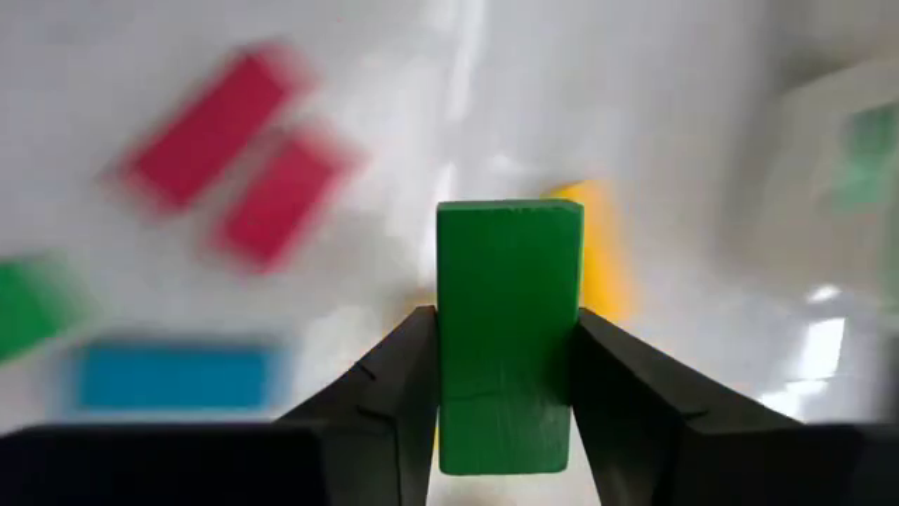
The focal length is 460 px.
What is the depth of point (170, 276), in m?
0.183
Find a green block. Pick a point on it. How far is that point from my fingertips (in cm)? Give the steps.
Where the fingertips would meet: at (492, 331), depth ~ 10.9 cm
Green block: at (507, 239), depth ~ 9.0 cm
Ahead = object depth - fingertip depth = 9.0 - 10.9 = -1.9 cm
Right of the fingertips ~ 0.1 cm
Down from the fingertips ~ -2.1 cm
Distance = sqrt(ahead**2 + right**2 + down**2) = sqrt((-1.9)**2 + 0.1**2 + (-2.1)**2) = 2.8 cm
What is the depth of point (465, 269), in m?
0.091
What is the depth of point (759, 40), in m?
0.274
